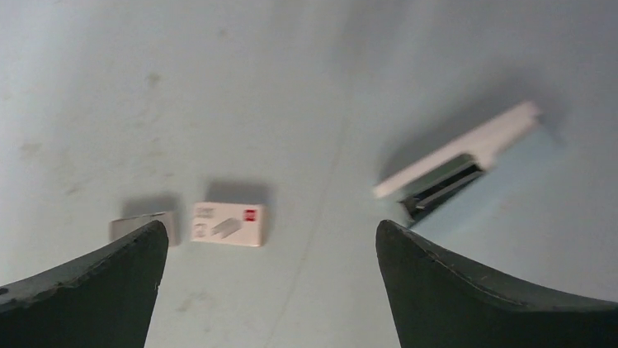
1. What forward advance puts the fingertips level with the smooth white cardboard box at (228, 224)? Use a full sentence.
Along where the gripper points, the separation between its tips and the smooth white cardboard box is 6.6 centimeters.
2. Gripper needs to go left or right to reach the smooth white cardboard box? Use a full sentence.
The smooth white cardboard box is positioned to the gripper's left.
